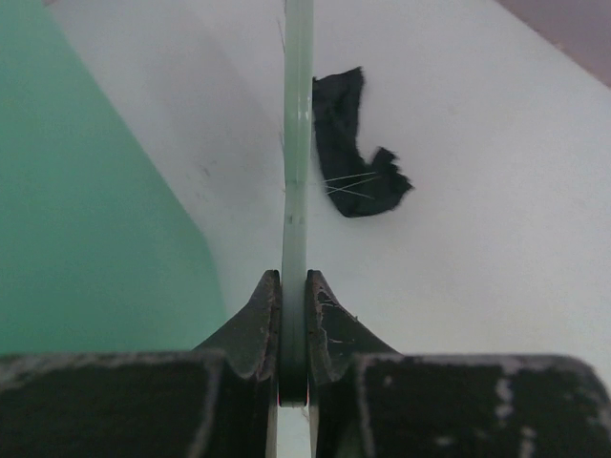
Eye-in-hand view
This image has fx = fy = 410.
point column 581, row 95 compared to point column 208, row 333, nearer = point column 208, row 333
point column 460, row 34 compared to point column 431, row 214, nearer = point column 431, row 214
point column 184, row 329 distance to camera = 26 centimeters
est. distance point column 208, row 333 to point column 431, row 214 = 17 centimeters
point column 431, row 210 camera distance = 28 centimeters
